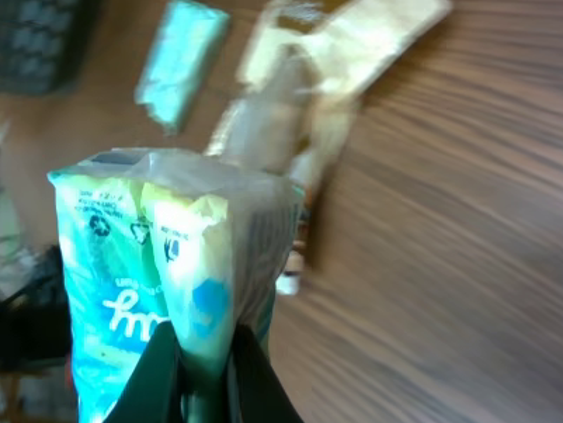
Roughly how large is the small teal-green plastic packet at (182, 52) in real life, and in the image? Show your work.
Real span ≈ 12.4 cm
Edges: (156, 120), (201, 4)
Apparent span = √((201 − 156)² + (120 − 4)²) = 124 px
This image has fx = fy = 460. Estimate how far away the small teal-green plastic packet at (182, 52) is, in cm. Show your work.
Distance from the camera = focal length × real span ÷ apparent span = 460 × 12.4 ÷ 124 = 46.0 cm
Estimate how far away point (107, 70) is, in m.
0.611
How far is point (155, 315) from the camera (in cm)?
9.7
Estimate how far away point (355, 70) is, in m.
0.272
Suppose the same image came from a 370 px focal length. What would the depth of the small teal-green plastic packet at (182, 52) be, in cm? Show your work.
Distance from the camera = focal length × real span ÷ apparent span = 370 × 12.4 ÷ 124 = 37.0 cm
